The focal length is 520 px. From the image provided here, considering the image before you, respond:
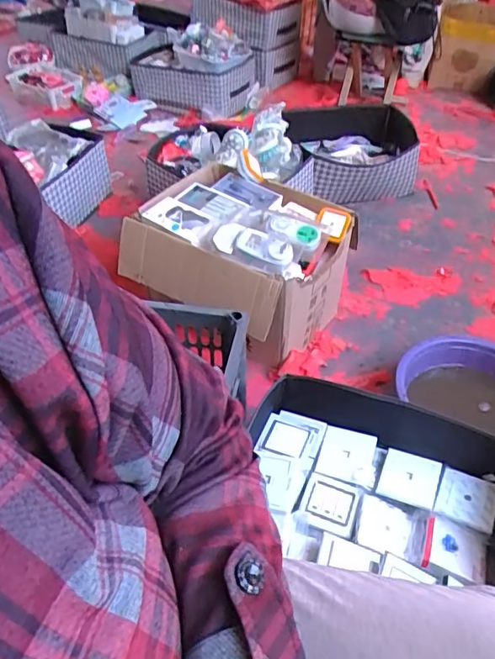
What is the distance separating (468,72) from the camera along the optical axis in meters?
2.340

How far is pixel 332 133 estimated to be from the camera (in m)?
1.837

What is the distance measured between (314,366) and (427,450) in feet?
1.092

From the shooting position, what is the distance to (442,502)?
0.806 metres

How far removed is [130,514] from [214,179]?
1073mm

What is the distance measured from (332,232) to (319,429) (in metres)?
0.428

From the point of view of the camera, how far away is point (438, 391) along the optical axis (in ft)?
3.445

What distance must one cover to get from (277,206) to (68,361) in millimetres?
1025

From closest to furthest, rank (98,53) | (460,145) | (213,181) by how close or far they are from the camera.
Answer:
(213,181) < (460,145) < (98,53)

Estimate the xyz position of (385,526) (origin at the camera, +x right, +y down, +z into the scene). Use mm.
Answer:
(210, 299, 785)

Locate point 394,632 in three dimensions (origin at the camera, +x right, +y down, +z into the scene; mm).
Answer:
(100, 206, 353)

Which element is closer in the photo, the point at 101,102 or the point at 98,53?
the point at 101,102

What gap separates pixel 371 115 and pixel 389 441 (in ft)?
4.133

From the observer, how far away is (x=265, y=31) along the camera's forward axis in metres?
2.524

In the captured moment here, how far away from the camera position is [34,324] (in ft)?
0.642

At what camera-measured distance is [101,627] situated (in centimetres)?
21.4

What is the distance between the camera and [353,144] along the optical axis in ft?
6.031

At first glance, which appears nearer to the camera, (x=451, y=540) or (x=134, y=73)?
(x=451, y=540)

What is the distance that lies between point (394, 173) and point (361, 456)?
100.6 centimetres

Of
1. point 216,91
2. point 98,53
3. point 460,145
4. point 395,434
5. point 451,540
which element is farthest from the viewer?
point 98,53

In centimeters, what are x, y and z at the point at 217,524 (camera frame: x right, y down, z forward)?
(-1.7, 11.2, 29.8)

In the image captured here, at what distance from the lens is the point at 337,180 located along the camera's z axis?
1.666 meters

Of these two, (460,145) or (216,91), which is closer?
(460,145)
